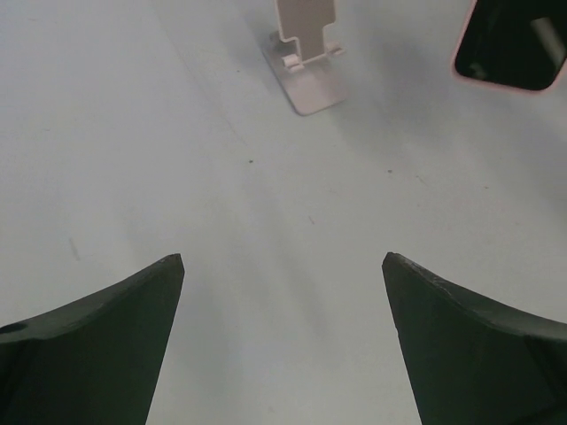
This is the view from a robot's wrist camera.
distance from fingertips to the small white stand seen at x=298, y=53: 28.5 centimetres
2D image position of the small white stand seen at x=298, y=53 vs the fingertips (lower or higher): higher
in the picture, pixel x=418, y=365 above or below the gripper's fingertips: below
